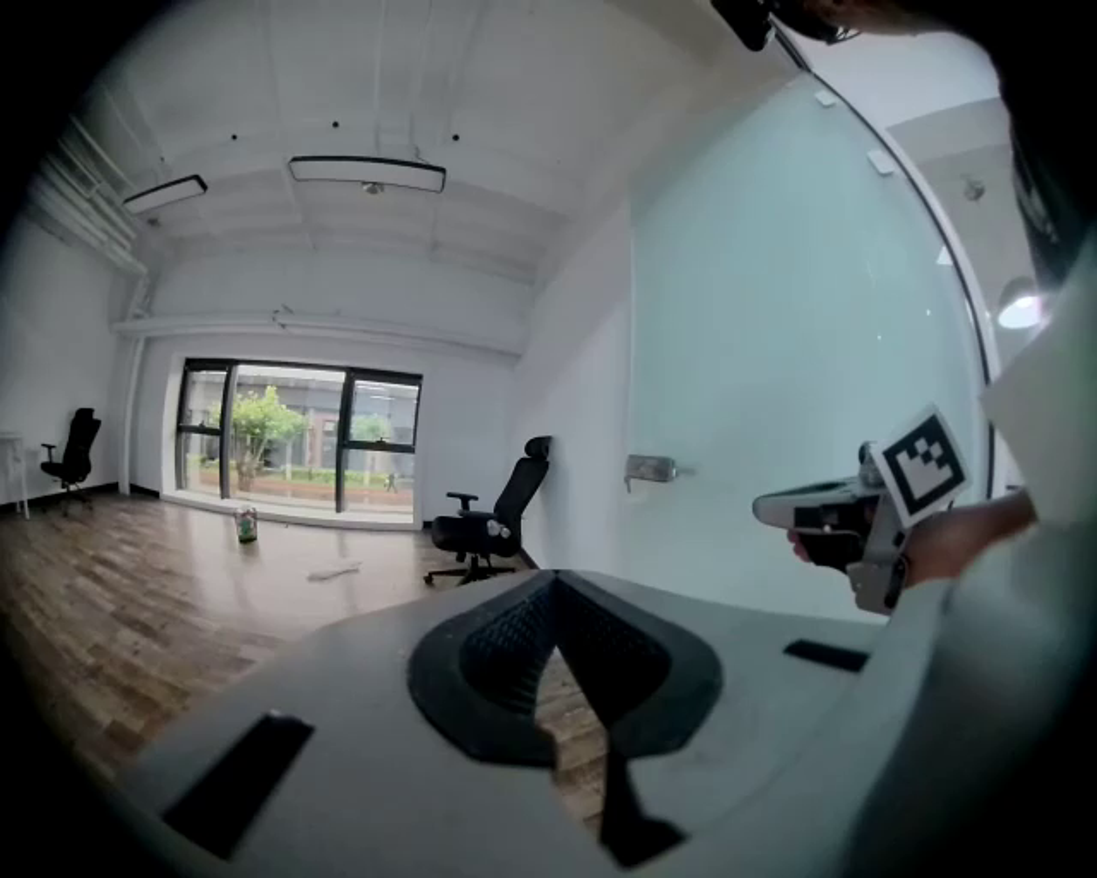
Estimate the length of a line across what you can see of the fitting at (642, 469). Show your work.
Physical size ≈ 15.6 cm
Edge pixels: (624, 473), (675, 462)
Size in pixels = √((675 - 624)² + (473 - 462)²) = 52 px
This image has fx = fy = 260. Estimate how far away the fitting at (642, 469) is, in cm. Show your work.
Distance = focal length × physical size / size in pixels = 260 × 15.6 / 52 = 78.0 cm
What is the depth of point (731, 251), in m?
0.529
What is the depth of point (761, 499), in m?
0.214
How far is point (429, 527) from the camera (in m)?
2.615
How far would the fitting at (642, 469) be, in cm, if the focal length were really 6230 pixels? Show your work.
Distance = focal length × physical size / size in pixels = 6230 × 15.6 / 52 = 1869.0 cm
